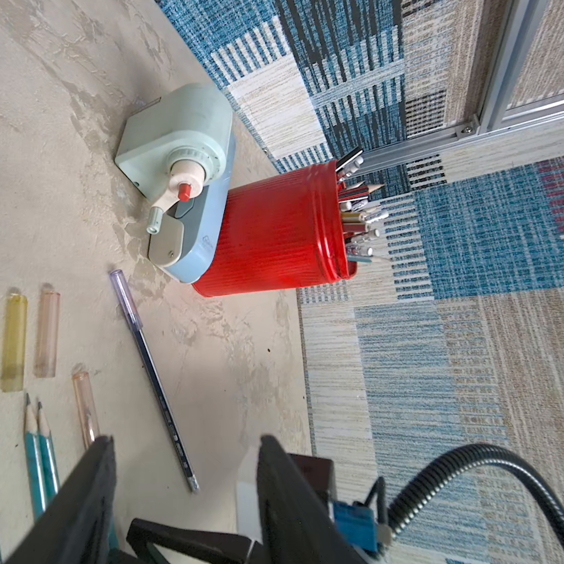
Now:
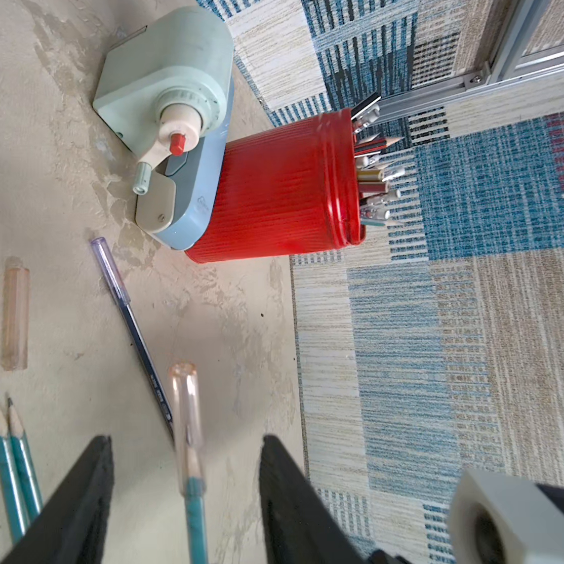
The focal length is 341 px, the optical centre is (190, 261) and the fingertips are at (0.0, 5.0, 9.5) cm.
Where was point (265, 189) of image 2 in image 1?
[262, 229]
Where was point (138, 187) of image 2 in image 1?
[151, 227]
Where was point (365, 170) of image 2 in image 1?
[348, 213]
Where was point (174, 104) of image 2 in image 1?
[182, 160]
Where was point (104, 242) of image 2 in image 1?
[121, 274]
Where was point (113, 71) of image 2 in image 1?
[132, 133]
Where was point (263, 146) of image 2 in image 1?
[260, 193]
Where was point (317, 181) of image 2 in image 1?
[308, 223]
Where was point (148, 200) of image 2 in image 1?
[159, 239]
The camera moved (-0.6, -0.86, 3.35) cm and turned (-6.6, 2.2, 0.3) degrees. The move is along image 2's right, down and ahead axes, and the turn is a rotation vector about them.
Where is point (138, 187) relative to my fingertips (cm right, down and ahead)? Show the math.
In image 1: (151, 227)
Lens distortion: small
Without the rotation = (151, 227) rotated by (6.6, -2.2, -0.3) degrees = (137, 187)
Disparity in x = 137 − 138 = -1 px, too small to triangulate
Depth by eye ≈ 23.4 cm
Right of the camera ≈ -3.6 cm
Down from the camera ≈ -4.8 cm
From the fingertips = (right, down, depth) − fingertips = (-3.6, -4.8, 23.4) − (0.0, 5.0, 9.5) = (-3.6, -9.8, 13.9) cm
Is that point where the fingertips would close? no
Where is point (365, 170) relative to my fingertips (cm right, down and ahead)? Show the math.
In image 1: (348, 213)
Lens distortion: small
Without the rotation = (348, 213) rotated by (6.6, -2.2, -0.3) degrees = (335, 172)
Disparity in x = 335 − 365 = -30 px
Pixels from centre = 335 − 190 = 145 px
Depth = (focal length × move right − pixels from centre × move ahead) / disparity = (341 × (-0.6) − 145 × 3.35) / (-30) = (-204.6 − 485.75) / (-30) = -690.35 / (-30) = 23.0 cm
Right of the camera ≈ 11.9 cm
Down from the camera ≈ -5.7 cm
From the fingertips = (right, down, depth) − fingertips = (11.9, -5.7, 23.0) − (0.0, 5.0, 9.5) = (11.9, -10.7, 13.5) cm
Is that point where the fingertips would close? no
